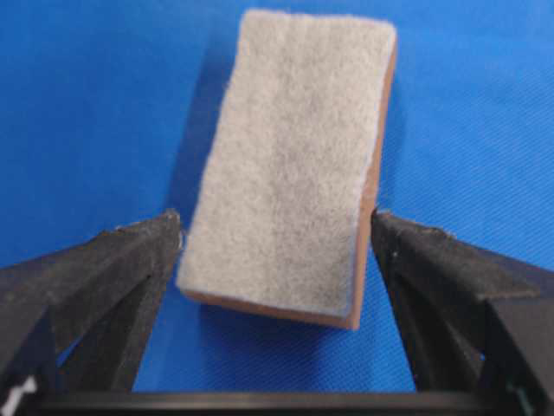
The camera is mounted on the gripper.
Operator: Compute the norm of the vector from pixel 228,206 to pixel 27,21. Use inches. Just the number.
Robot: 5.7
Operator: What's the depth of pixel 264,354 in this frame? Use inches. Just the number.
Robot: 7.1
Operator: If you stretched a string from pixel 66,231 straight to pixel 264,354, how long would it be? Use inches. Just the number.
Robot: 3.3
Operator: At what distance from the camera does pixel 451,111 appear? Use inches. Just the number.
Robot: 7.7
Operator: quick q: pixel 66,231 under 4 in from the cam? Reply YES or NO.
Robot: NO
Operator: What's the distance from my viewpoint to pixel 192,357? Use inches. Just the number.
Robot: 7.3
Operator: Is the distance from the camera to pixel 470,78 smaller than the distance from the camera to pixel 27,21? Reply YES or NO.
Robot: YES
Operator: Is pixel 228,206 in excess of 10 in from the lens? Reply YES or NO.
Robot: NO
